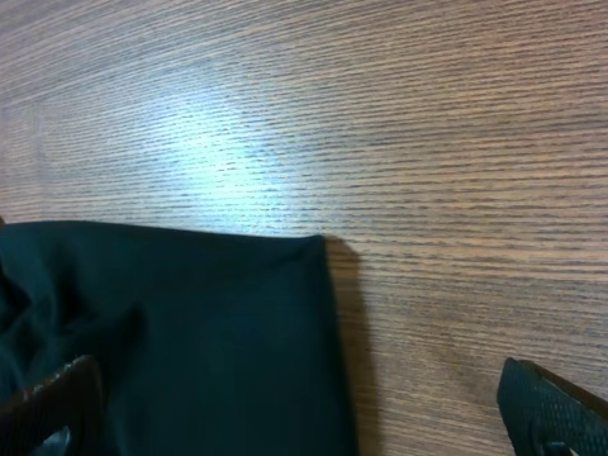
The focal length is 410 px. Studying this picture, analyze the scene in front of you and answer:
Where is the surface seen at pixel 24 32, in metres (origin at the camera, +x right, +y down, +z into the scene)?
(-0.174, -0.122, 0.257)

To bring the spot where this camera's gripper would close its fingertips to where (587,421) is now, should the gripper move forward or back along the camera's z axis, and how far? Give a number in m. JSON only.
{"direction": "back", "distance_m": 0.028}

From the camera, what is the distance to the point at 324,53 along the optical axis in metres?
0.17

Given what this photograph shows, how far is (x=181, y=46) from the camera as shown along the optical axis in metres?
0.20

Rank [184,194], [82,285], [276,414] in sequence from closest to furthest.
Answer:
[276,414] < [184,194] < [82,285]

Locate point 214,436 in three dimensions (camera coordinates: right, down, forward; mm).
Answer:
(-42, 99, 195)

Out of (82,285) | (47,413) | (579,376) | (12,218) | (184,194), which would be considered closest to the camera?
(47,413)

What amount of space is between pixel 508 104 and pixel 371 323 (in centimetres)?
9.9

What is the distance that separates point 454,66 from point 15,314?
0.900ft

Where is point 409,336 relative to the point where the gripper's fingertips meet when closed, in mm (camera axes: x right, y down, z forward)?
(41, 9, 69)

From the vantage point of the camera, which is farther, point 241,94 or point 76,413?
point 241,94

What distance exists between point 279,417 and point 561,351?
0.12 meters

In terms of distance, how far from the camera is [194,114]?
20.3 cm

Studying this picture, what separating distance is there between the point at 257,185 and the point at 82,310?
0.13 m

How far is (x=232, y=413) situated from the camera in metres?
0.19

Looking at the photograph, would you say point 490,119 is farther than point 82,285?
No

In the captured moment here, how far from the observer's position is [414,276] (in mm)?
162

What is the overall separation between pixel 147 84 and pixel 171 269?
0.321ft

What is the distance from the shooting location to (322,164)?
0.578 ft

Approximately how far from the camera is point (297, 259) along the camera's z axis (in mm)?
180

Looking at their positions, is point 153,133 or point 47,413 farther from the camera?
point 153,133

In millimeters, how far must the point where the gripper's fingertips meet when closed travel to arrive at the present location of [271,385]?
97

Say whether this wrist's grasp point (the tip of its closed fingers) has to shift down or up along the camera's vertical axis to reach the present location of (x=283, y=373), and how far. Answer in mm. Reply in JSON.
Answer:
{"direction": "down", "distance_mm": 29}

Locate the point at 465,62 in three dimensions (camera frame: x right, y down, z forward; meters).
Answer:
(0.060, -0.062, 0.151)

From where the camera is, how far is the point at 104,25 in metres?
0.23

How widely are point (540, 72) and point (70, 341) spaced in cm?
25.5

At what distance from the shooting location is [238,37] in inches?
7.53
